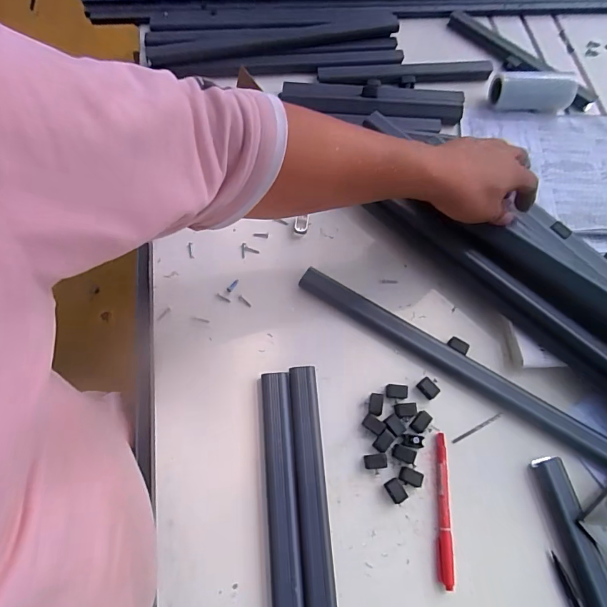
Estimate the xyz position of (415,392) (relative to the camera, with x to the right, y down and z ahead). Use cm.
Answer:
(12.1, 9.7, 46.0)

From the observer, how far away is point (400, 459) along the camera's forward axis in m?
0.435

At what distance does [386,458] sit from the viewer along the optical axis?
436 mm

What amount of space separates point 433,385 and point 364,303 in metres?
0.117

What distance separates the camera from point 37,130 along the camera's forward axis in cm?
20.6

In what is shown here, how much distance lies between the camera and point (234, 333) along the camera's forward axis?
1.611ft

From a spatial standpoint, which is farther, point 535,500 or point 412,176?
point 535,500

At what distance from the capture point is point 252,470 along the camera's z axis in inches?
17.57

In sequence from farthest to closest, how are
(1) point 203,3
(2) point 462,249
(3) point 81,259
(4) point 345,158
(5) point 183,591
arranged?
(1) point 203,3
(2) point 462,249
(5) point 183,591
(4) point 345,158
(3) point 81,259

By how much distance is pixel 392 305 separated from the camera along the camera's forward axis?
0.503m

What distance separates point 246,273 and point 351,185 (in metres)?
0.199

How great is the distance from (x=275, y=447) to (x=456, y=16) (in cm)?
71.4

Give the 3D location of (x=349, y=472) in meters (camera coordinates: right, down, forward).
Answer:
(0.048, 0.174, 0.437)

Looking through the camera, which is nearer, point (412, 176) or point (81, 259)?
point (81, 259)

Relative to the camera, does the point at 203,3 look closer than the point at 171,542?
No

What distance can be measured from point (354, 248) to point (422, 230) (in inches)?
3.31

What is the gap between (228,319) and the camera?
0.497m

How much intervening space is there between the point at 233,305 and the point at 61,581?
304 millimetres

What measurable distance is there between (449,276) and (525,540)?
11.20 inches

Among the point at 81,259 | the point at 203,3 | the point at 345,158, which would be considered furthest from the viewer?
the point at 203,3

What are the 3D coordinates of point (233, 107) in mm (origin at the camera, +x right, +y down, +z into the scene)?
(-49, -138, 298)

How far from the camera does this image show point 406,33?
0.656 meters

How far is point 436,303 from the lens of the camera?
50.6cm
